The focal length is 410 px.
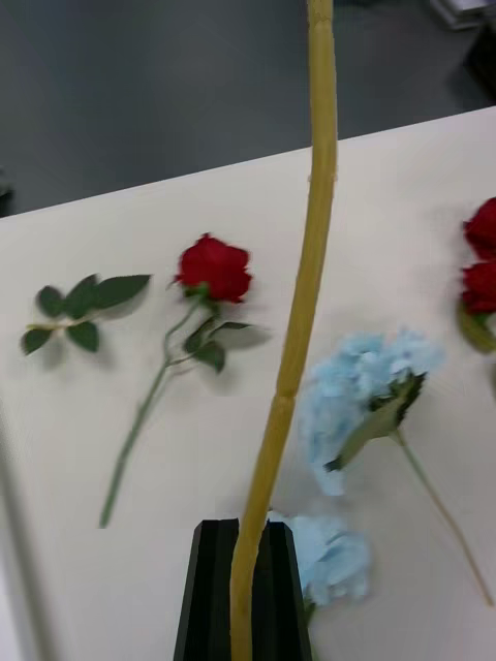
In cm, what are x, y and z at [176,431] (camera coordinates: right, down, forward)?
(-7.1, 10.4, 41.7)

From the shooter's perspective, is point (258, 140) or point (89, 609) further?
point (258, 140)

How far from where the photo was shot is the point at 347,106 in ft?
6.148

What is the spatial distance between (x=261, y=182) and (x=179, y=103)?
1.446 meters

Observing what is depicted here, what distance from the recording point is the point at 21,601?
342 mm

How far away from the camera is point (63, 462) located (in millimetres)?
391

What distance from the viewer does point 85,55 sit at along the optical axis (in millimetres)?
1773

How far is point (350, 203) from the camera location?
0.573 m

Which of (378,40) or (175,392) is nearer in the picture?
(175,392)

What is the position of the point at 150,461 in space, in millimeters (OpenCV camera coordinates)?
(-95, 130, 402)

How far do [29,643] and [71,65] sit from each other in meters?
2.074

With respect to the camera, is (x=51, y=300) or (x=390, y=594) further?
(x=51, y=300)

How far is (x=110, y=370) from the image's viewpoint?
432 millimetres

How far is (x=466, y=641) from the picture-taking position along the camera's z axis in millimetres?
377

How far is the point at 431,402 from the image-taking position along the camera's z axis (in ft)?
1.536

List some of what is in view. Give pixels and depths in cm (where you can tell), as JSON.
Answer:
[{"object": "stem", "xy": [310, 258]}, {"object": "leaf sprig", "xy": [79, 305], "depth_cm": 44.9}]

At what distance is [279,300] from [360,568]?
0.953 feet

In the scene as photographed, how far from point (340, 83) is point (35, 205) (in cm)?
149.9
